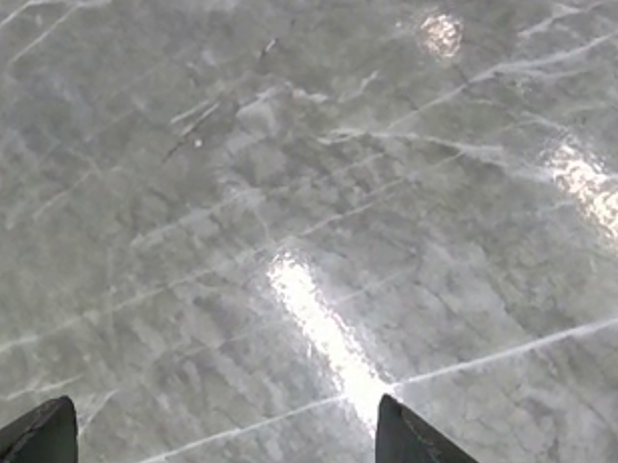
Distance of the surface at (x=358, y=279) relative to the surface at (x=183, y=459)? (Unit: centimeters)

11.4

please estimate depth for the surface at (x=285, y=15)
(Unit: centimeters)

37.6

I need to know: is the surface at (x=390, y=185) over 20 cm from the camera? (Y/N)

Y.

